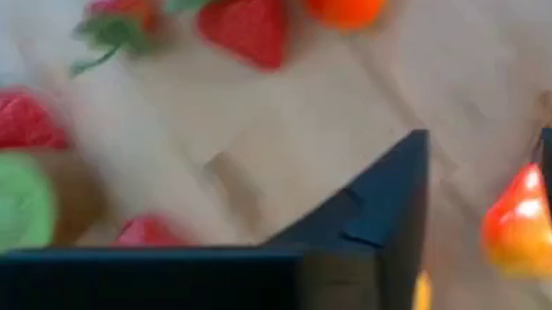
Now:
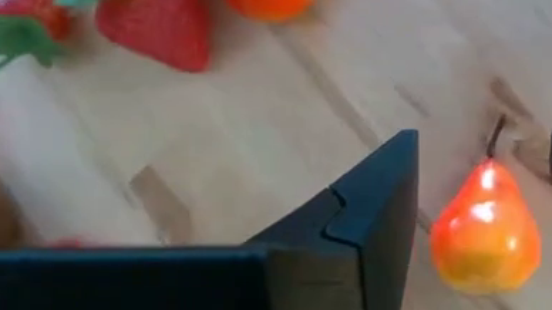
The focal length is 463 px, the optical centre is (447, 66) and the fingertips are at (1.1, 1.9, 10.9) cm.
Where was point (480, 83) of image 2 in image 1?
[527, 91]
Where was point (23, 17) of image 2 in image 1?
[124, 15]
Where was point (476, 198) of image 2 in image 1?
[520, 196]
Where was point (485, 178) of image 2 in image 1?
[529, 179]
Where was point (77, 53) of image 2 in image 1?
[163, 48]
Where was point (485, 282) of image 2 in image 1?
[528, 269]
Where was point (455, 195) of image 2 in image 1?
[502, 193]
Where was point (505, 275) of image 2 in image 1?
[545, 264]
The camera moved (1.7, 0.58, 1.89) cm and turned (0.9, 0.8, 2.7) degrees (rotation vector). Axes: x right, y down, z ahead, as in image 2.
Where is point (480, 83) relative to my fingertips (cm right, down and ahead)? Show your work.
Same point in image 1: (527, 91)
Lens distortion: small
Without the rotation = (527, 91) rotated by (-0.9, -0.8, -2.7) degrees = (522, 95)
Parallax in x = 522 - 480 = 42 px
Pixels from centre = 522 - 447 = 75 px
Depth = (focal length × move right - pixels from centre × move ahead) / parallax = (463 × 1.7 - 75 × 1.89) / 42 = (787.1 - 141.75) / 42 = 645.35 / 42 = 15.4 cm
Right of the camera = (x - centre x) × depth / focal length = (480 - 447) × 15.4 / 463 = 1.1 cm
Down from the camera = (y - centre y) × depth / focal length = (83 - 66) × 15.4 / 463 = 0.6 cm
From the fingertips = (right, down, depth) - fingertips = (1.1, 0.6, 15.4) - (1.1, 1.9, 10.9) = (0.0, -1.3, 4.5) cm
Would closing now pinch that exact spot? no
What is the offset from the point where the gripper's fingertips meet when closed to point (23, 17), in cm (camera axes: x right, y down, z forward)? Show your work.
Same point in image 1: (124, 15)
Lens distortion: small
Without the rotation = (124, 15) rotated by (-0.9, -0.8, -2.7) degrees = (113, 37)
Parallax in x = 113 - 23 = 90 px
Pixels from centre = 113 - 447 = -334 px
Depth = (focal length × move right - pixels from centre × move ahead) / parallax = (463 × 1.7 - (-334) × 1.89) / 90 = (787.1 - (-631.26)) / 90 = 1418.36 / 90 = 15.8 cm
Right of the camera ≈ -14.7 cm
Down from the camera ≈ -1.7 cm
From the fingertips = (right, down, depth) - fingertips = (-14.7, -1.7, 15.8) - (1.1, 1.9, 10.9) = (-15.8, -3.6, 4.9) cm
Would closing now pinch that exact spot? no
